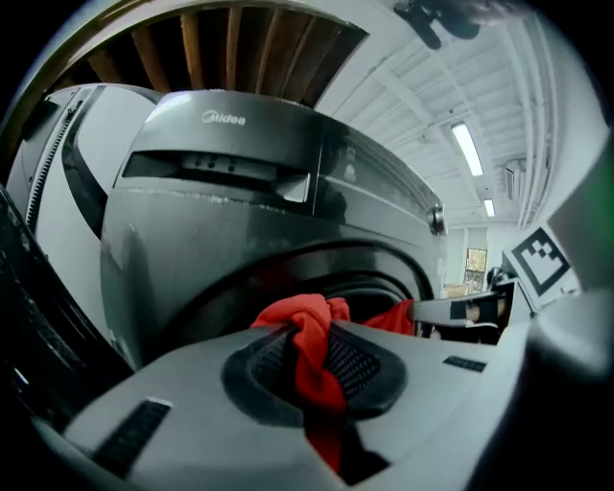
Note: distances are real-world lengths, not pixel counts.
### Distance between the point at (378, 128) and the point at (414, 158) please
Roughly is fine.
about 0.9 metres

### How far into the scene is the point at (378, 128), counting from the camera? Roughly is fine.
about 1.6 metres

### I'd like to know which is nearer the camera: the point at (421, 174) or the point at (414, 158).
the point at (414, 158)

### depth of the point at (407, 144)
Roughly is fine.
about 1.7 metres

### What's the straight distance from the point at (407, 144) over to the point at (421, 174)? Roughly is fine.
about 0.9 metres

